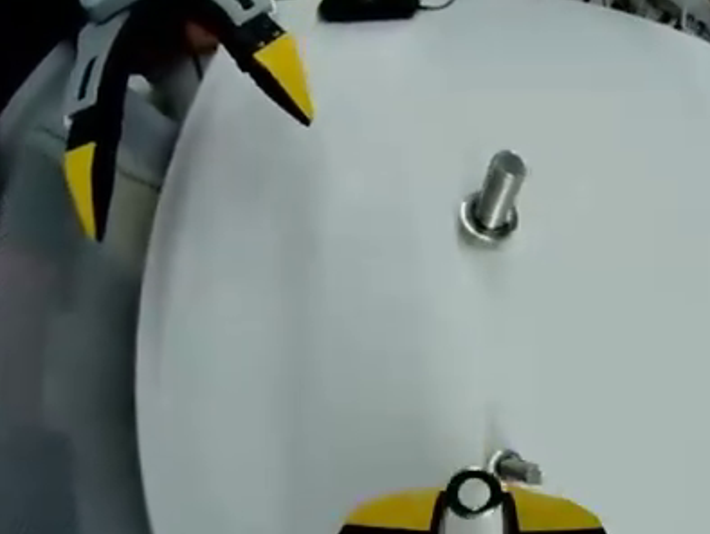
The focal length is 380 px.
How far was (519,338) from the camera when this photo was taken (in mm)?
201

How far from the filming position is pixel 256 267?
244mm

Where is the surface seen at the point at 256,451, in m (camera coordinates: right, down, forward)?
(-0.061, 0.100, 0.196)

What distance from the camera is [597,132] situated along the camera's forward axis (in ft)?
0.866

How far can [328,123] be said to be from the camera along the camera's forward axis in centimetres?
29.2

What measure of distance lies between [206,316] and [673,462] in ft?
1.027

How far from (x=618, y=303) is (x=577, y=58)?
0.922 ft

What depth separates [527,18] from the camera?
0.352 m

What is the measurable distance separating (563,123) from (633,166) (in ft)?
0.227

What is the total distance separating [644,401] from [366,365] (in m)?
0.172

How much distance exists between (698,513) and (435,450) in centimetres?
18.8

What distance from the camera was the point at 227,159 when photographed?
11.46 inches

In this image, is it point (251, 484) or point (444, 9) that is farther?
point (444, 9)

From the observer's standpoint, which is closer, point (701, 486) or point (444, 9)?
point (701, 486)

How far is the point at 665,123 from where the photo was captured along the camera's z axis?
267 mm

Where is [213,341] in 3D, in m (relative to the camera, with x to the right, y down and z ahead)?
(-0.091, 0.043, 0.227)

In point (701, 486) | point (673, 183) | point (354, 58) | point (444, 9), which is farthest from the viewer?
point (444, 9)

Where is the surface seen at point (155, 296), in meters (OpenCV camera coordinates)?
(-0.145, 0.015, 0.249)

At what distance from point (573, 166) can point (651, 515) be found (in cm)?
25.4

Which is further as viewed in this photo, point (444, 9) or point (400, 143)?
point (444, 9)

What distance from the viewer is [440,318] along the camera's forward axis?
21.3cm

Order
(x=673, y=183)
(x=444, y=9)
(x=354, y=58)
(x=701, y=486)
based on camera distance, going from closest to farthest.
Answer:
(x=701, y=486), (x=673, y=183), (x=354, y=58), (x=444, y=9)

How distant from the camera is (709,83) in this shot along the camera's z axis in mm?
301
